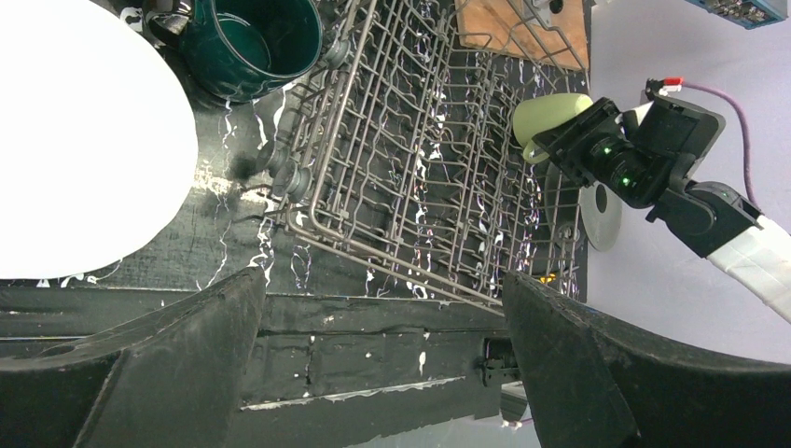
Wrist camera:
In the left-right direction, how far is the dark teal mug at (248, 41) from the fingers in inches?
4.9 left
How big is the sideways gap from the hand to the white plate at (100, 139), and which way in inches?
7.9 left
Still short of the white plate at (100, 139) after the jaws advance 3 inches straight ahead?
yep
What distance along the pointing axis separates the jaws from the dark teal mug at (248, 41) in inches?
10.9
